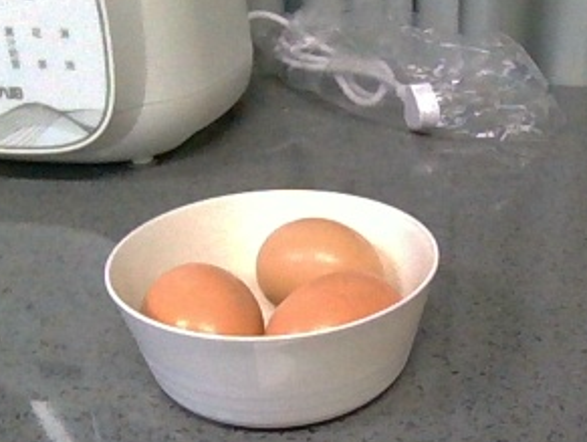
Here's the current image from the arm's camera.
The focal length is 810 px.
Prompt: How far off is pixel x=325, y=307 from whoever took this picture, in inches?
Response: 10.6 in

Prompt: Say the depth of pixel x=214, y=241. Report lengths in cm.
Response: 34.4 cm

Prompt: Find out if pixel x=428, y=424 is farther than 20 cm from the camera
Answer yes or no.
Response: yes

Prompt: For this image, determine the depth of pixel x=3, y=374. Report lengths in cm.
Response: 32.3 cm

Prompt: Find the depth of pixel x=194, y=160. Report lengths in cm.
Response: 53.5 cm

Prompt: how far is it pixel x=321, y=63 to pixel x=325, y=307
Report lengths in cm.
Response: 42.7 cm

